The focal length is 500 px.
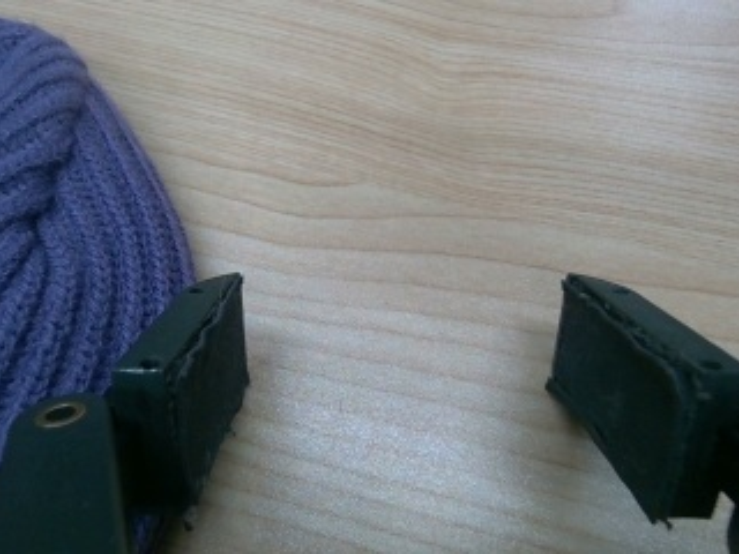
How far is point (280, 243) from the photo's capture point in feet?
0.396

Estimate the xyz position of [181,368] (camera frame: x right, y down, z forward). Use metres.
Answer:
(-0.024, 0.012, 0.064)

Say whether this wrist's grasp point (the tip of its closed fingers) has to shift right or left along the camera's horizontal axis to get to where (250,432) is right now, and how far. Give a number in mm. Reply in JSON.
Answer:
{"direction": "left", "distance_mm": 30}

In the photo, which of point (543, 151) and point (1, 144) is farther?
point (543, 151)

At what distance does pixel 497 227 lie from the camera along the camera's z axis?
4.85 inches

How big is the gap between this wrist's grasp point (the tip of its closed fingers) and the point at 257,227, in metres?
0.040

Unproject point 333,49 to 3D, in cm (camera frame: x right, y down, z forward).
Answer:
(-1.1, -7.0, 15.3)

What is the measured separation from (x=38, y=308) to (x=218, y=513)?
2.13 inches

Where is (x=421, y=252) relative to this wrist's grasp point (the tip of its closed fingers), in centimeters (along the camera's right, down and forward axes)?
(0.6, -1.2, 0.7)

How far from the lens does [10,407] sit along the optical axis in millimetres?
81

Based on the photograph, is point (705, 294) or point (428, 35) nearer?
point (705, 294)

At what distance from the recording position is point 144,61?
15.0 cm

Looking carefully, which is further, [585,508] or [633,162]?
[633,162]

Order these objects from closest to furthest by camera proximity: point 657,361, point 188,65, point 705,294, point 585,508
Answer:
1. point 657,361
2. point 585,508
3. point 705,294
4. point 188,65

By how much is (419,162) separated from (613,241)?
0.051 meters

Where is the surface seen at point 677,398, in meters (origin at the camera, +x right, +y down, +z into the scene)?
(0.038, 0.015, 0.063)

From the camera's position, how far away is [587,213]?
0.125m

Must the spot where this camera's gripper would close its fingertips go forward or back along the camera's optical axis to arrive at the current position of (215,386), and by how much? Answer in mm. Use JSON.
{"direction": "back", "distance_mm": 37}

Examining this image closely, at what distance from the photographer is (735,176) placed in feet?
0.431

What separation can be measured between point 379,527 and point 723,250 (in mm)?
102

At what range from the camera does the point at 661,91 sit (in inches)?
5.73

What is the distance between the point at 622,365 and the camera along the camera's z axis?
0.073 metres

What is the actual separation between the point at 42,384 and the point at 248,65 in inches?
4.23

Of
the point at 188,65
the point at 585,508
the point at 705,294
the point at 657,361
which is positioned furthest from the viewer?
the point at 188,65

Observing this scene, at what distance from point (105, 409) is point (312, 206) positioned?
7.5cm

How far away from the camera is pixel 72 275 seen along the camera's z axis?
102mm

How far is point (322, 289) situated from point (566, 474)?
0.063m
